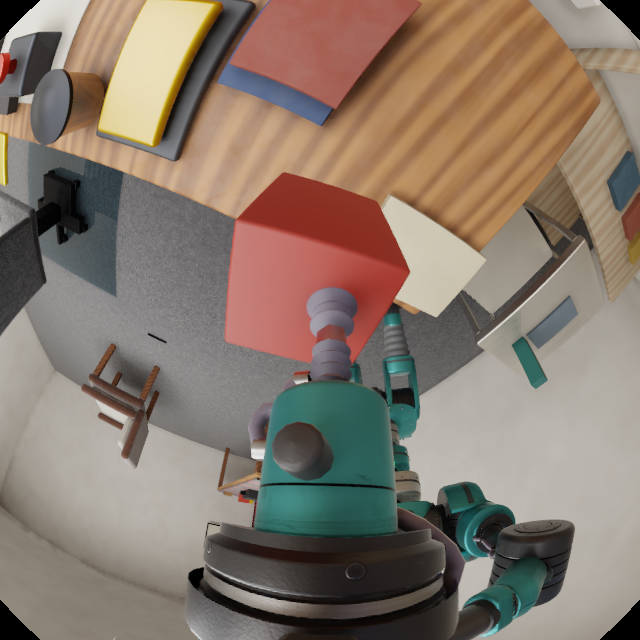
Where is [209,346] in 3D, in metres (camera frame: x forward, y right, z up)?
(1.807, -0.836, -0.200)

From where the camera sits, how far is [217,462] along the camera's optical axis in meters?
3.529

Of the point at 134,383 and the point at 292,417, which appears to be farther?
the point at 134,383

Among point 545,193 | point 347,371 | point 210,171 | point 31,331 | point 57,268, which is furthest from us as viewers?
point 31,331

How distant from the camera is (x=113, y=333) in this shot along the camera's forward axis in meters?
1.802

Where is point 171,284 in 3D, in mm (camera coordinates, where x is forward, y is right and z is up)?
(1422, -939, 224)

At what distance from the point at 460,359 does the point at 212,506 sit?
3969 millimetres

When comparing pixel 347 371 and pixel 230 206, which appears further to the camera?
pixel 230 206

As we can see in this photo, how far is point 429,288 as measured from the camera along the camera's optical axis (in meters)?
0.443

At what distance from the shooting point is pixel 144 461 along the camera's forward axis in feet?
9.375

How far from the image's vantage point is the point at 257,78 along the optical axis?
21.5cm

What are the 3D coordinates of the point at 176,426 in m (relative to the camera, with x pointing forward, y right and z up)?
(3.165, -2.131, -1.582)

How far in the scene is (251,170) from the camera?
0.332m

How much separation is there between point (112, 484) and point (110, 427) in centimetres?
92.4

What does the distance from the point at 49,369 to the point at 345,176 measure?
5.119m

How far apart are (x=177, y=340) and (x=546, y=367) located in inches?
104.02

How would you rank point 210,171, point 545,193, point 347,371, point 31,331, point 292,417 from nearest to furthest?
point 292,417 → point 347,371 → point 210,171 → point 545,193 → point 31,331

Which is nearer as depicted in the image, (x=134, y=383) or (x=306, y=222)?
(x=306, y=222)

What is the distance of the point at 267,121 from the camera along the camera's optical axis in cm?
28.0

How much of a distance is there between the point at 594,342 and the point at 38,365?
20.041ft

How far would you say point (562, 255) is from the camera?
510 mm

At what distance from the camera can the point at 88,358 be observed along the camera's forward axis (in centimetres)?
217.6

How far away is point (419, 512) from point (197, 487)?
4085 millimetres
